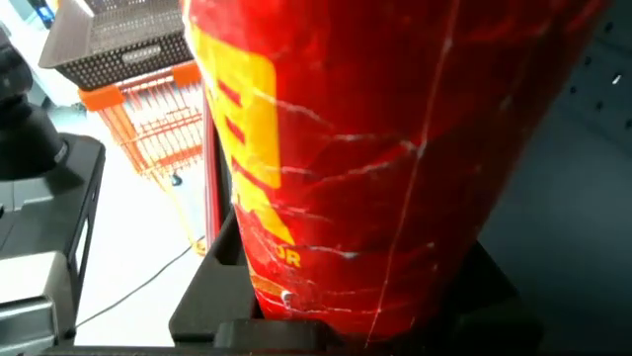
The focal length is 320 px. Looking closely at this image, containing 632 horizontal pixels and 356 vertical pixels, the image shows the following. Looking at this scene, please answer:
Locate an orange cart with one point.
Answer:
(147, 129)

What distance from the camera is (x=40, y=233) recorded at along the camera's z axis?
38.3 cm

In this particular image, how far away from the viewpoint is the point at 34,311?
1.060 feet

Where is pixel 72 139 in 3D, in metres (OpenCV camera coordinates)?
(-0.355, -0.056, 0.472)

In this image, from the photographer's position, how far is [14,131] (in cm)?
38.4

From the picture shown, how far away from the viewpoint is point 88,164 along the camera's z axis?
45.6 centimetres

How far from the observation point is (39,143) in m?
0.41

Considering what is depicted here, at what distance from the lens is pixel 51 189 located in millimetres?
426

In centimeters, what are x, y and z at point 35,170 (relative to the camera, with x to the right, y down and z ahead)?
(-36.6, -0.9, 42.1)

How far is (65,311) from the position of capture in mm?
352

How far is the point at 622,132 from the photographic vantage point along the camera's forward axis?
0.917 ft
